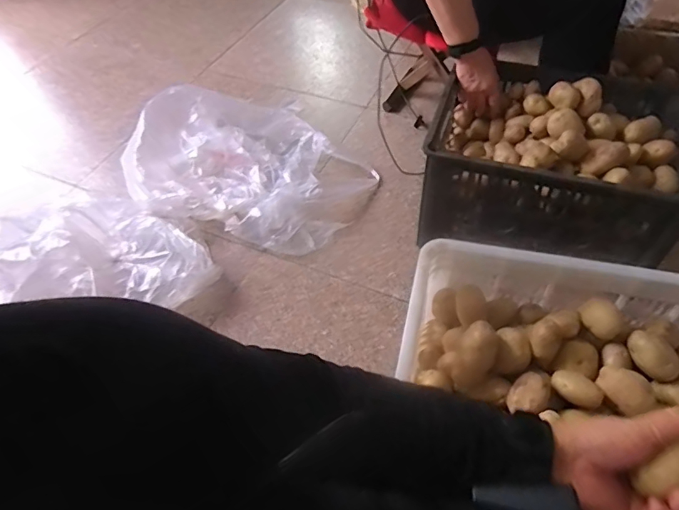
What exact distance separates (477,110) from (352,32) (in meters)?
0.85

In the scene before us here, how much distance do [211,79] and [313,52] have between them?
0.38m

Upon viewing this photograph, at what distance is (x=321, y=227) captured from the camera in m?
1.16

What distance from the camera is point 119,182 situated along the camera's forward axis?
1337mm

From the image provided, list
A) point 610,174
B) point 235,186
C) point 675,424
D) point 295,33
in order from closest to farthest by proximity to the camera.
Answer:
point 675,424
point 610,174
point 235,186
point 295,33

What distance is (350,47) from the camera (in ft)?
5.53

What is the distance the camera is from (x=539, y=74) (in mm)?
1060

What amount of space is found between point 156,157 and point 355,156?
53.4 cm

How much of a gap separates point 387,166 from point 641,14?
1072mm

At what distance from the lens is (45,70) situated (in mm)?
1719

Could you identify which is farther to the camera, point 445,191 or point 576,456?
point 445,191

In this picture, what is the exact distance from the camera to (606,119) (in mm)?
917

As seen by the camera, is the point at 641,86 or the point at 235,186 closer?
the point at 641,86

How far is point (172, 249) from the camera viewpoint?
102.6 cm

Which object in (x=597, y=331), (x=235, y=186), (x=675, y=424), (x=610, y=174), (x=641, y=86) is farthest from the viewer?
(x=235, y=186)

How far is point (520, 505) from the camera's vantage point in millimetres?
308

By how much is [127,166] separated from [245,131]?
32.0 cm

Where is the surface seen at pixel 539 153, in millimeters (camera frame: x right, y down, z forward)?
(380, -194, 882)

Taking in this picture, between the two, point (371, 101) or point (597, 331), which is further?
point (371, 101)

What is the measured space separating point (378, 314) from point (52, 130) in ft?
4.26

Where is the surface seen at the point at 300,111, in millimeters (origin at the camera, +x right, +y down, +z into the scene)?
(-123, -452, 1485)

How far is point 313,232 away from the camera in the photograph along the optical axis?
3.789ft

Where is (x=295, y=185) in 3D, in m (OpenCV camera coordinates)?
(-0.109, -0.173, 1.179)
